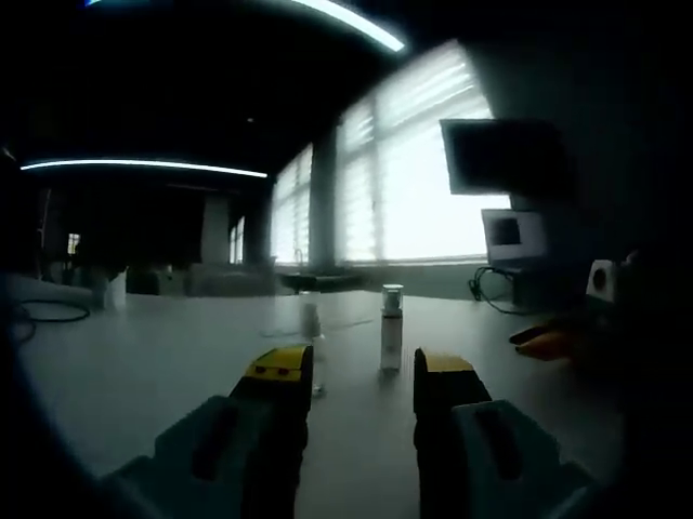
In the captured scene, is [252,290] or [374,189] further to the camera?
[374,189]

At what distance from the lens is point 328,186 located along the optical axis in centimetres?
252.1

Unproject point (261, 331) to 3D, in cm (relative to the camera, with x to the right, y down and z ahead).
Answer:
(-22.5, 19.2, 51.5)

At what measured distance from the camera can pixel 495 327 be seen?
0.458 m

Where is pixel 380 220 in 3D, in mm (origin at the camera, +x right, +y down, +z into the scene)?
(228, -276, 1872)

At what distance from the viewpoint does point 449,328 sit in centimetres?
50.3

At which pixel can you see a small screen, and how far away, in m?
(509, 233), 0.805 m

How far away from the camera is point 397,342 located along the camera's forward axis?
0.986 feet

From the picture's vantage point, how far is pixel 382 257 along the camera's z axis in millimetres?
1854

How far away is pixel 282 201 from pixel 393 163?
94.81 inches

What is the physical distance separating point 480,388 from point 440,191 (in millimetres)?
1512

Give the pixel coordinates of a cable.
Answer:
[48, 313]

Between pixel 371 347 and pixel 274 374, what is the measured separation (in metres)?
0.365

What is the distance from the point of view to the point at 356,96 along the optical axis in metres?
2.123

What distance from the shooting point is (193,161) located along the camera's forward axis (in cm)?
260.1

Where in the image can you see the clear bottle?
(313, 330)

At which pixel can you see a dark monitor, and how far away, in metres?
[504, 158], 0.747 metres

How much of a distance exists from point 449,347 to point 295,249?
9.763ft

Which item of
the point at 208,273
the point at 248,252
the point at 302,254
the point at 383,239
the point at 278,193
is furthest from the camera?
the point at 248,252

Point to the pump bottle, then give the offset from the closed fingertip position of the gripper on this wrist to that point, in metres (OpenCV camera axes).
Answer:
[392,342], offset (0.057, 0.072, 0.174)

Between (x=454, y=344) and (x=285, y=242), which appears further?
(x=285, y=242)

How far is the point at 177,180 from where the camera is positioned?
2810mm
